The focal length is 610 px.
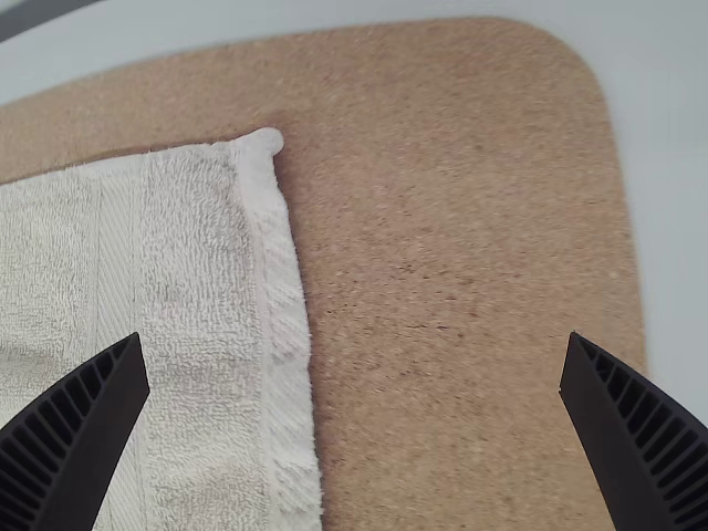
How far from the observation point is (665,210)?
0.629 ft

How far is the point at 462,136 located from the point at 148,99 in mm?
132

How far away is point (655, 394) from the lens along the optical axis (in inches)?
3.99

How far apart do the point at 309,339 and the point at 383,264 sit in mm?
35

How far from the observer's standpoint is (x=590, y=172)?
19.6cm

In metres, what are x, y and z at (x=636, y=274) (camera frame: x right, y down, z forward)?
(0.093, -0.001, 0.187)

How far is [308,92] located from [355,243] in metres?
0.064

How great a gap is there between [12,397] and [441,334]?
0.183m

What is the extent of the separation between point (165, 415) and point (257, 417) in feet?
0.119

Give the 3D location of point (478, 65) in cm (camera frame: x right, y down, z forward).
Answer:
(4.3, -8.0, 21.2)

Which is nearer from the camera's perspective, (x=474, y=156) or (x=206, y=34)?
(x=474, y=156)

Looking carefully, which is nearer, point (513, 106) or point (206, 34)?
point (513, 106)

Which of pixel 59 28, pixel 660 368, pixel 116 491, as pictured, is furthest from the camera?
pixel 59 28

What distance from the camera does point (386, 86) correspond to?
0.216 m

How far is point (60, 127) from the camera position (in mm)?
243

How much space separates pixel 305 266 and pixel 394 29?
100 millimetres

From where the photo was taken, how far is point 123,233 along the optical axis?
0.222m

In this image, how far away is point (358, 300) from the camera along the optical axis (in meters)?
0.201

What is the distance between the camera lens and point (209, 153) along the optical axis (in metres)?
0.223

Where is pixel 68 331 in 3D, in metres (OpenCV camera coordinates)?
(-0.118, 0.021, 0.219)

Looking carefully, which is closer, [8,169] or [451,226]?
[451,226]

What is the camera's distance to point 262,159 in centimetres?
21.7

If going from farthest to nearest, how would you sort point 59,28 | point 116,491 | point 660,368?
1. point 59,28
2. point 116,491
3. point 660,368
